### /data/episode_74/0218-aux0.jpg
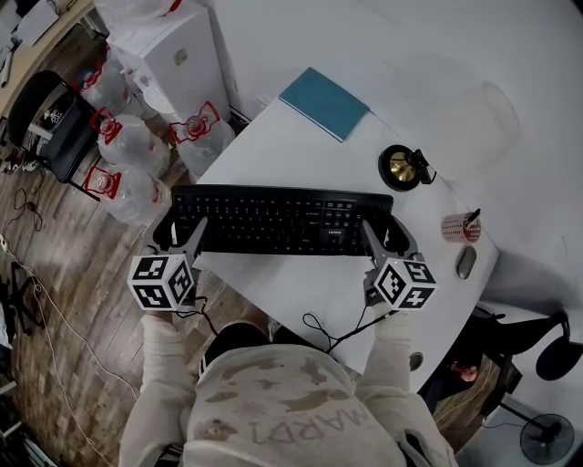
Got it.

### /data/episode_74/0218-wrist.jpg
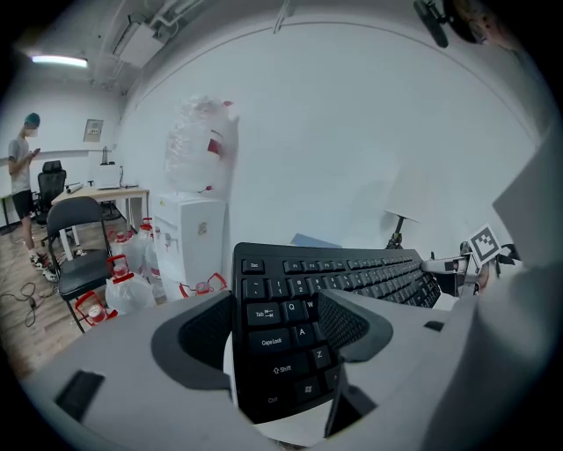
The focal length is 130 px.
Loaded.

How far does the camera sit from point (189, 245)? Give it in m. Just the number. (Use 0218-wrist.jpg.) 0.531
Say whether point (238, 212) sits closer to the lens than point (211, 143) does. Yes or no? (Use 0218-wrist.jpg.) No.
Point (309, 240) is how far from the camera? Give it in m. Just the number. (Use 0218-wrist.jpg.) 0.583
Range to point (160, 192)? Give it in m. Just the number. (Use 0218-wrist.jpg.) 0.511
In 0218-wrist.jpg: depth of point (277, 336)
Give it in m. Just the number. 0.091
